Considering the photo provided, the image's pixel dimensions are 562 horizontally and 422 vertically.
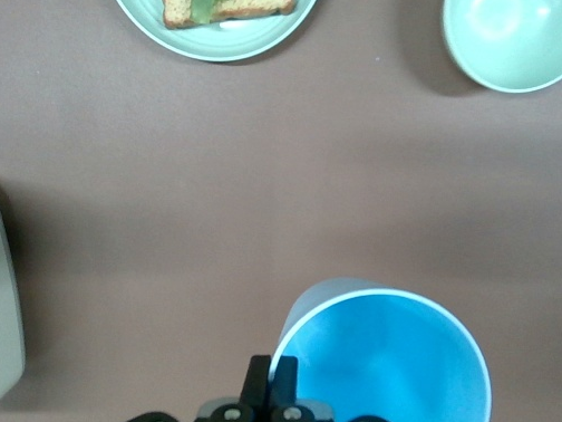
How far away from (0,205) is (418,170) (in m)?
0.433

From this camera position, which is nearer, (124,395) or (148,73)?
(148,73)

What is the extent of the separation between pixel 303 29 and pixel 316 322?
294mm

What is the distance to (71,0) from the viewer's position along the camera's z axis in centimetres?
41.2

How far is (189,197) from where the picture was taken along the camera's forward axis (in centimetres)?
45.1

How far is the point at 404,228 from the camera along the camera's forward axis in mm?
453

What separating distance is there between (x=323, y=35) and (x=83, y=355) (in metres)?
0.435

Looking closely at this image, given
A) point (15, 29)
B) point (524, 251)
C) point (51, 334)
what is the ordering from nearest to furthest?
point (15, 29), point (524, 251), point (51, 334)

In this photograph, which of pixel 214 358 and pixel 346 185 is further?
pixel 214 358

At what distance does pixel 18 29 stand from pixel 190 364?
1.249 feet

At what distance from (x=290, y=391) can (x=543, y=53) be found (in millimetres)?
398

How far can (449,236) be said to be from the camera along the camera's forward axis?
0.454m

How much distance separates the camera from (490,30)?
396mm

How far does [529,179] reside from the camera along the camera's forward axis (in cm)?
43.8

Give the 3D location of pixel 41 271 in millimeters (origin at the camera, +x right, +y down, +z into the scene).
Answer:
(-259, 66, 474)

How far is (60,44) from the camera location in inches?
16.56

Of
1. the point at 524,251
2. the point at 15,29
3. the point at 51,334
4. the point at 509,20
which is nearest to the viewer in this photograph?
the point at 509,20

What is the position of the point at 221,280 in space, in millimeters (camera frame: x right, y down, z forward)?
(-65, 76, 472)

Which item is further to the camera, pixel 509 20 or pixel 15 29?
pixel 15 29

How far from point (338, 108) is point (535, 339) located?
350 millimetres

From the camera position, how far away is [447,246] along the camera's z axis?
45.7 cm

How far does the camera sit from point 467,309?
47.3 centimetres

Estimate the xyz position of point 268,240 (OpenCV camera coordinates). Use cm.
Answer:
(-1.3, 3.2, 46.0)
